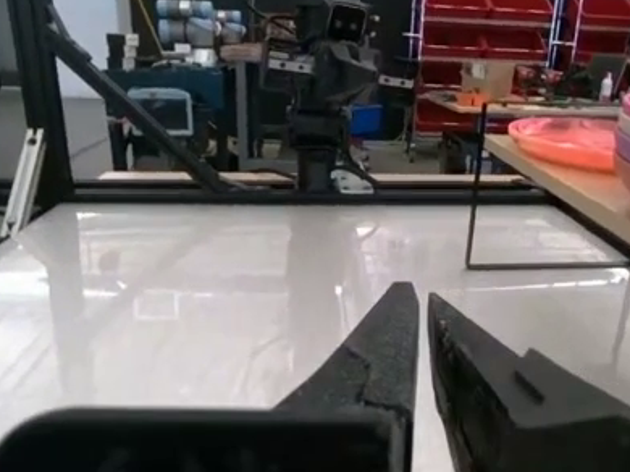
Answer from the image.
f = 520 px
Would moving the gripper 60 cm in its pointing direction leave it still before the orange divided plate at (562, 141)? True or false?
false

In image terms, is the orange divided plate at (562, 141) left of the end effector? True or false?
false

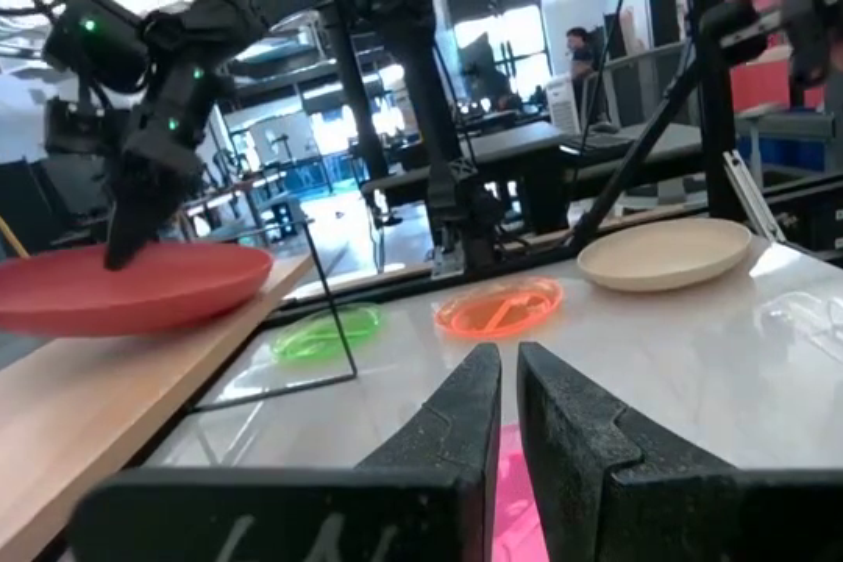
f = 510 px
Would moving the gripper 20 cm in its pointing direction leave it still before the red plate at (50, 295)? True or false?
true

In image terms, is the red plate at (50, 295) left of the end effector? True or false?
true

